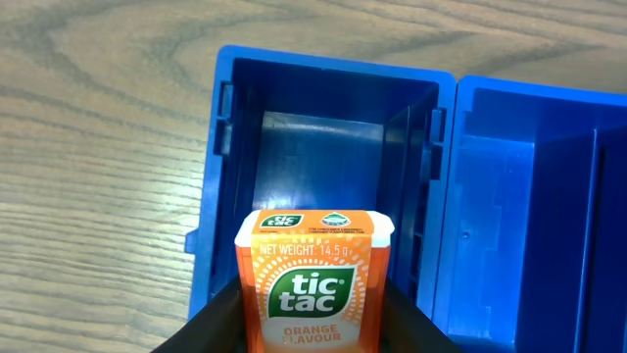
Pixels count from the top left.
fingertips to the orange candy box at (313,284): 2.3 cm
